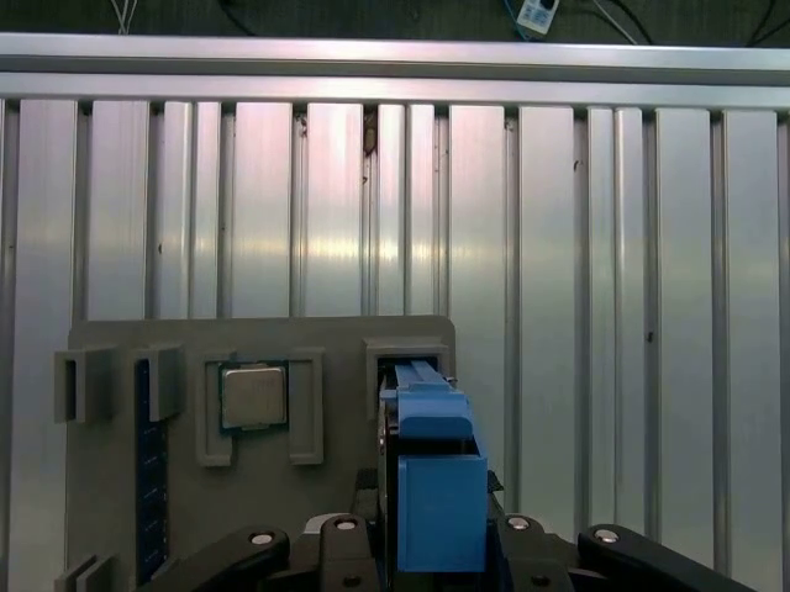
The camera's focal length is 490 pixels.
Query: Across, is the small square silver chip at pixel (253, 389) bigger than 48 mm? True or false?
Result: False
